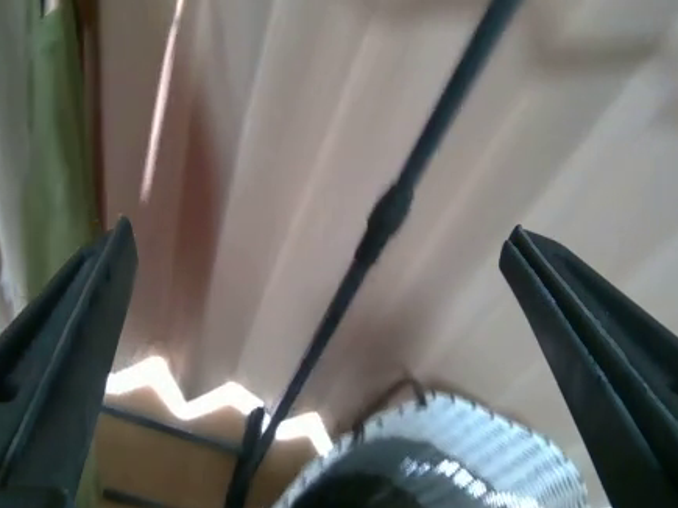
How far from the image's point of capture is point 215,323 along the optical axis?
3.368 feet

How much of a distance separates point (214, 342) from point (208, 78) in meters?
0.59

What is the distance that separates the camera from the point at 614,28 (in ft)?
1.99

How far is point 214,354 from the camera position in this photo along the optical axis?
1091 mm

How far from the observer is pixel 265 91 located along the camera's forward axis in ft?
2.17

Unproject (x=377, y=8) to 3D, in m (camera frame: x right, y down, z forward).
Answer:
(0.041, -0.276, 0.584)

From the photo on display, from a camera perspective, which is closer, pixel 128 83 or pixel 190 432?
pixel 128 83

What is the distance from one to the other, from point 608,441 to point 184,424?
1.05 m

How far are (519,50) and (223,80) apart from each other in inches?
14.15

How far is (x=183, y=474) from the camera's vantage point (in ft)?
3.21

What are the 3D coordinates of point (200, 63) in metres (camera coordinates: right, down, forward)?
(-0.176, -0.241, 0.631)

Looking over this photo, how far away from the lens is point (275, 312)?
98.8 cm

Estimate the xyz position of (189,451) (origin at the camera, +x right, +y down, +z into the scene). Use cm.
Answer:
(-30.9, 40.6, 101.1)

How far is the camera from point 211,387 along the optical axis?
3.640ft

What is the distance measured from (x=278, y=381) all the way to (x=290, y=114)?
67.4 centimetres

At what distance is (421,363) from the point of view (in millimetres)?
982

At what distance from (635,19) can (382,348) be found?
24.57 inches

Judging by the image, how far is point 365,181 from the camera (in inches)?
29.83

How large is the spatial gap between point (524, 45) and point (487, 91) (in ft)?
0.21

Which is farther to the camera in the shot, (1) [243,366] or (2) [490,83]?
(1) [243,366]
